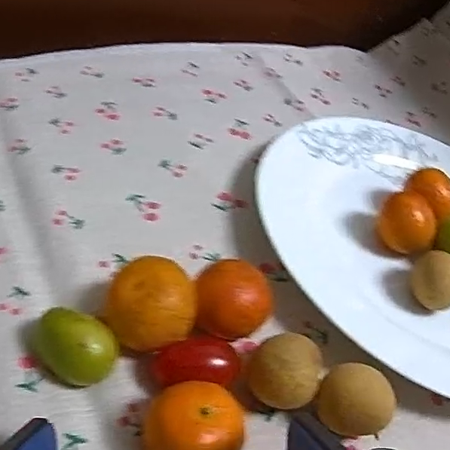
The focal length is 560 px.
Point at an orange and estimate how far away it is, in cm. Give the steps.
Location: (194, 430)
Endpoints: (142, 431), (243, 431)
Size in pixels = 243 − 142 = 101 px
Physical size ≈ 3.2 cm
Distance from the camera = focal length × physical size / size in pixels = 560 × 3.2 / 101 = 17.7 cm
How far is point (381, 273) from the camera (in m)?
0.257
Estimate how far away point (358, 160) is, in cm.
31.3
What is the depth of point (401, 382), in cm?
22.1
